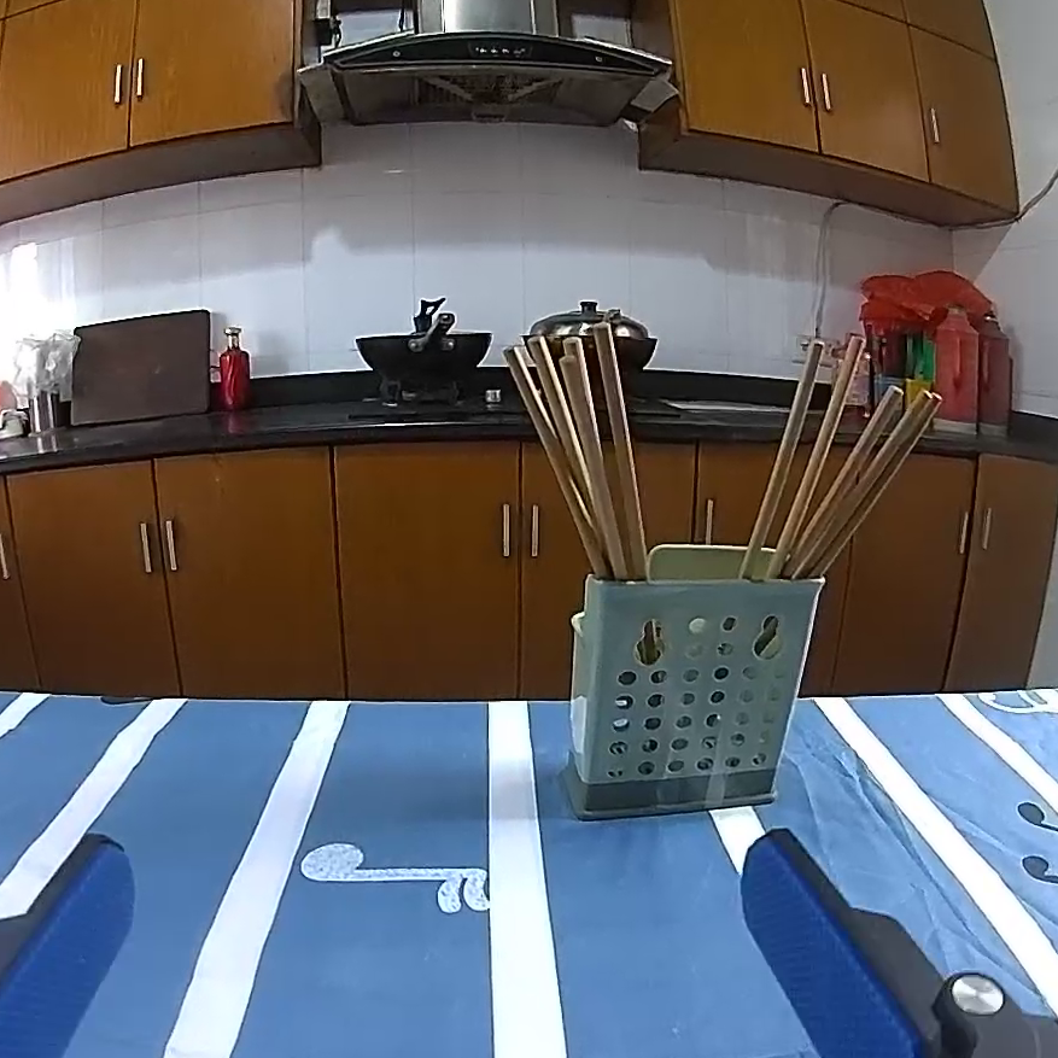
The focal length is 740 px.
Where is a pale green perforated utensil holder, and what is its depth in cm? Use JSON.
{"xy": [687, 664], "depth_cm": 38.2}
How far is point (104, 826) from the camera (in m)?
0.403
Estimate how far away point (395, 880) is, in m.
0.370
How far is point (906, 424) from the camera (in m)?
0.308
